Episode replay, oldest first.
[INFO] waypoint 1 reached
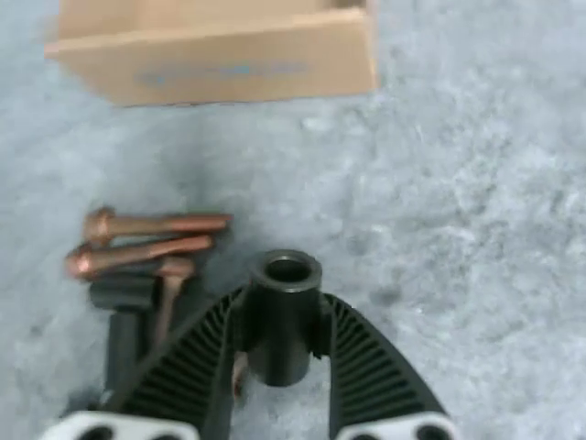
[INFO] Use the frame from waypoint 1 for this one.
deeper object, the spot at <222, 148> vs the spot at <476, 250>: The spot at <222, 148>.
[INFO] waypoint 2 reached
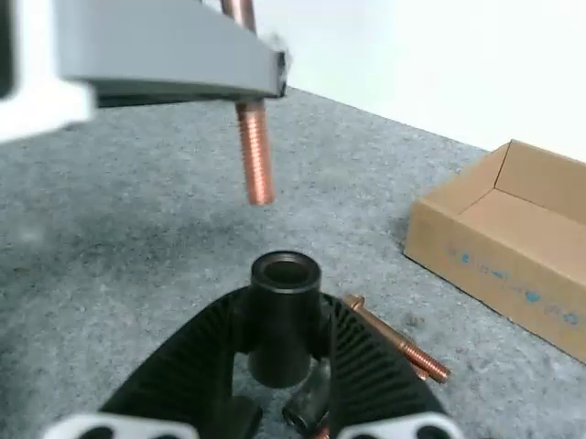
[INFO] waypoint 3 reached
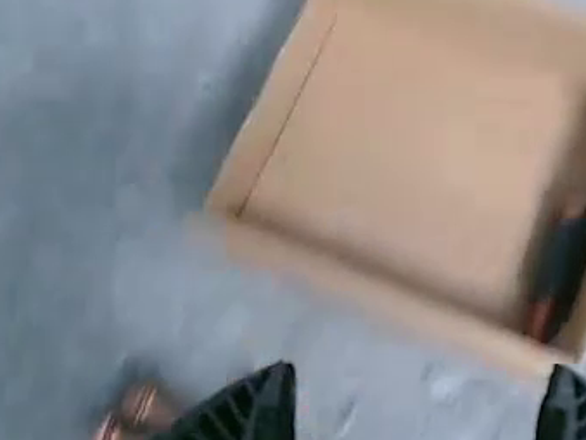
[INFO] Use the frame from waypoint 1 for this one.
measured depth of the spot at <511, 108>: 18.2 cm.
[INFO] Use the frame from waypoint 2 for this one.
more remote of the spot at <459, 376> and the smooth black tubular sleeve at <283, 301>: The spot at <459, 376>.
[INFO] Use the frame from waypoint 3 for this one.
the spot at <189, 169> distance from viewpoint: 36.5 cm.
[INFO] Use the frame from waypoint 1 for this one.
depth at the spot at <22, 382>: 20.8 cm.
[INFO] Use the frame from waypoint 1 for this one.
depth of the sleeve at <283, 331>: 10.9 cm.
